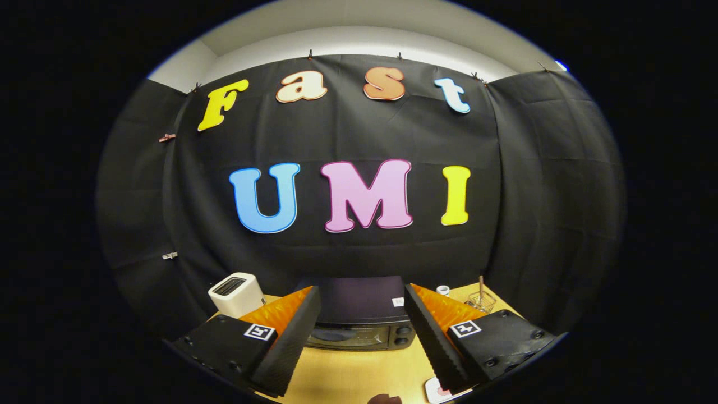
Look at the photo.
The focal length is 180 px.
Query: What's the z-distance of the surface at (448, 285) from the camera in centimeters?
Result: Roughly 82.6 cm.
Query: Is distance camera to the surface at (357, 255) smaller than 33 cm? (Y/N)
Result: N
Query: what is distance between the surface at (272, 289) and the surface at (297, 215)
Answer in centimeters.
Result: roughly 45.5 cm
